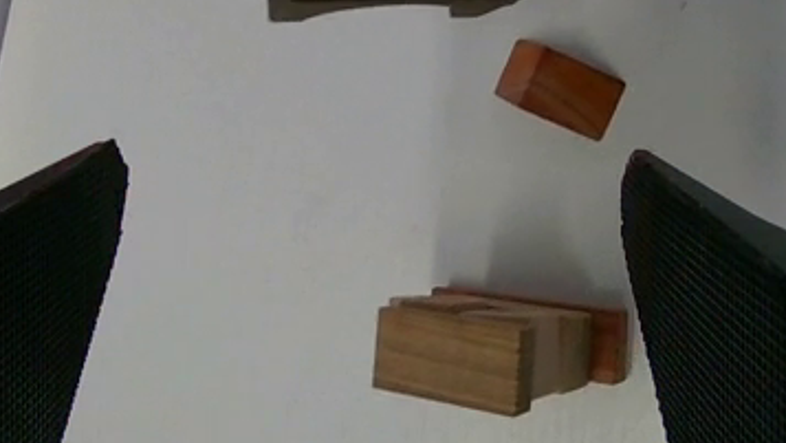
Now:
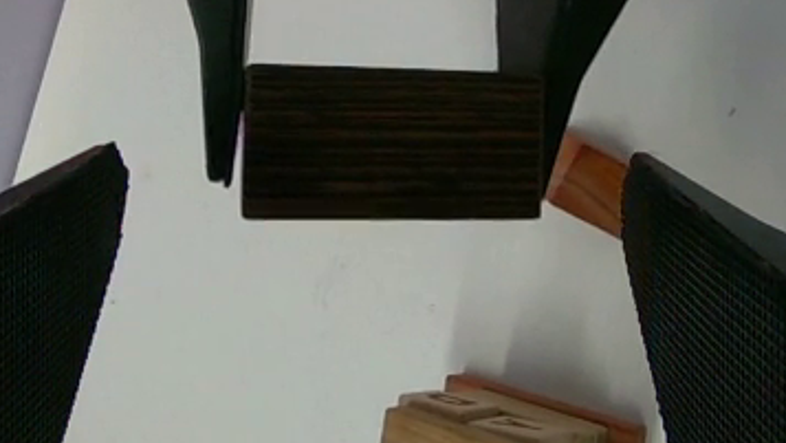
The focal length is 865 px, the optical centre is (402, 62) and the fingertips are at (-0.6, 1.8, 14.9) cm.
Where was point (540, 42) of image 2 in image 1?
out of view
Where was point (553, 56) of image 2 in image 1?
out of view
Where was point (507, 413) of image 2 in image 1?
[495, 307]
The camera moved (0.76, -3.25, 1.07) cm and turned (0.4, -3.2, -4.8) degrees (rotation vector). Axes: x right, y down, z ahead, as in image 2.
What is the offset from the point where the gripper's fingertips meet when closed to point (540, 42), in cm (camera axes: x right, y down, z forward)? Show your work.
In image 1: out of view, so can't triangulate
Estimated depth ≈ 18.6 cm
Right of the camera = (x − centre x) × depth ÷ focal length = (540 − 402) × 18.6 ÷ 865 = 3.0 cm
Down from the camera = (y − centre y) × depth ÷ focal length = (42 − 62) × 18.6 ÷ 865 = -0.4 cm
Offset = (right, down, depth) − fingertips = (3.0, -0.4, 18.6) − (-0.6, 1.8, 14.9) = (3.6, -2.2, 3.7) cm
Would closing now pinch that exact spot? no
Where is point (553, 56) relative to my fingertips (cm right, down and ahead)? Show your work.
In image 1: out of view, so can't triangulate
Estimated depth ≈ 18.2 cm
Right of the camera = (x − centre x) × depth ÷ focal length = (553 − 402) × 18.2 ÷ 865 = 3.2 cm
Down from the camera = (y − centre y) × depth ÷ focal length = (56 − 62) × 18.2 ÷ 865 = -0.1 cm
Offset = (right, down, depth) − fingertips = (3.2, -0.1, 18.2) − (-0.6, 1.8, 14.9) = (3.8, -1.9, 3.3) cm
Would closing now pinch that exact spot? no
